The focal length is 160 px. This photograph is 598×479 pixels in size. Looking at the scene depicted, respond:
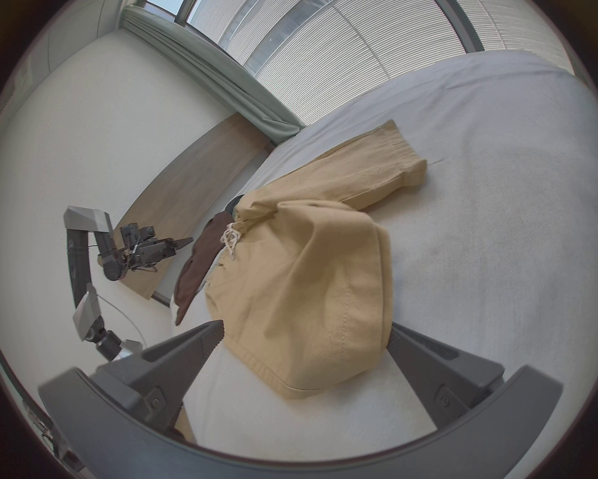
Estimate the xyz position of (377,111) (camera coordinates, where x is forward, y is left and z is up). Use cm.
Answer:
(35.5, -21.7, 35.1)

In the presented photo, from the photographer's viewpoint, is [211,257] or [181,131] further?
[181,131]

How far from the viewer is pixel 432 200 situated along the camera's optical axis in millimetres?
121

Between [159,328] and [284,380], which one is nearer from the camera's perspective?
[284,380]

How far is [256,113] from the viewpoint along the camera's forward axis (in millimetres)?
1035

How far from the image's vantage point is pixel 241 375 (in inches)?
5.75

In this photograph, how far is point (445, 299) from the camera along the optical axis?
7.8cm

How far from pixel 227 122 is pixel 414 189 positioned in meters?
1.45

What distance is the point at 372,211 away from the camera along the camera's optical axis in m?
0.17

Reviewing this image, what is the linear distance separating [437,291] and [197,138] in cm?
141.8

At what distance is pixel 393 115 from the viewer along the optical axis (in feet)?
0.91

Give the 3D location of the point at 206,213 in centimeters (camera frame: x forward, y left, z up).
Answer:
(96.2, 59.2, 16.6)

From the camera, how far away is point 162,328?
71.8 centimetres

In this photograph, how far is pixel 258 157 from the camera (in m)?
1.22

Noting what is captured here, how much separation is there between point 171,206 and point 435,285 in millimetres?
1146

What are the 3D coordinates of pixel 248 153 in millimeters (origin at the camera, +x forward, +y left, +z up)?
(1166, 393, 672)

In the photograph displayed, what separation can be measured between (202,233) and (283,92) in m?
1.16

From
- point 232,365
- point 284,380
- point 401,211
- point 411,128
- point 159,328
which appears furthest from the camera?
point 159,328

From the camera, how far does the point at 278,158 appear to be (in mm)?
801

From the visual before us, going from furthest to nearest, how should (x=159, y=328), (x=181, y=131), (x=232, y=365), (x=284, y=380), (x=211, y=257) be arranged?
(x=181, y=131) > (x=159, y=328) > (x=211, y=257) > (x=232, y=365) > (x=284, y=380)

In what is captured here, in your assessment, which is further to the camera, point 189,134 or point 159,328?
point 189,134

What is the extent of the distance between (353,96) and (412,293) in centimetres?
129.5

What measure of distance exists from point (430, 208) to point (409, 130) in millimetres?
191
